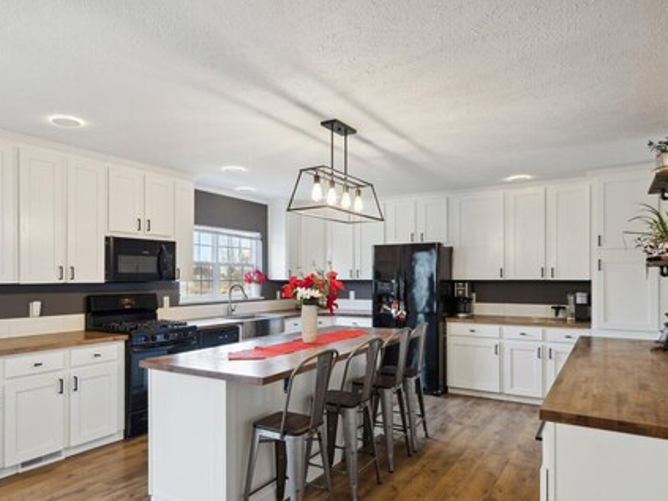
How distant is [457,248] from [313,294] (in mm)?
3012

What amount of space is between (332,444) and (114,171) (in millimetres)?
3006

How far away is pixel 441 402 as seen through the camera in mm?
5450

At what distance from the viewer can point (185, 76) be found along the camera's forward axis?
267 centimetres

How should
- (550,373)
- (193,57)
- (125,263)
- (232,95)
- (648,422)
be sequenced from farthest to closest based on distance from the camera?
(550,373), (125,263), (232,95), (193,57), (648,422)

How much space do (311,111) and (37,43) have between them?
1.57 m

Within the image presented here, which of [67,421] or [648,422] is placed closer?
[648,422]

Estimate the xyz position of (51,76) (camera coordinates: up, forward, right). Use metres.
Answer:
(0.93, 2.62, -1.52)

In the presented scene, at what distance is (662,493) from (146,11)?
2532mm

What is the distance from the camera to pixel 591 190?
5322 millimetres

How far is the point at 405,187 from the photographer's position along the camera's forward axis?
5.97 metres

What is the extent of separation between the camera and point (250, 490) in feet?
8.55

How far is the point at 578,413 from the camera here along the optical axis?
5.74 ft

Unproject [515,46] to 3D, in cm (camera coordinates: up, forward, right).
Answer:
(94, 248, 84)

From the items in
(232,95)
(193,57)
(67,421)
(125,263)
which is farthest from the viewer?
(125,263)

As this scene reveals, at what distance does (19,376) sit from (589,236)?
5391 millimetres

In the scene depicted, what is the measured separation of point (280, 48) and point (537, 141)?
253cm

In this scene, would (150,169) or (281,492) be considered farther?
(150,169)

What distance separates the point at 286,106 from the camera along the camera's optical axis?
124 inches

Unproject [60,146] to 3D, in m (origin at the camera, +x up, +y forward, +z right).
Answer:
(0.84, 3.93, -2.22)

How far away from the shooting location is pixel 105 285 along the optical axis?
455 cm

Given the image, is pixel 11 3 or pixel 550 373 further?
pixel 550 373

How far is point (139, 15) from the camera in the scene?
2.05m
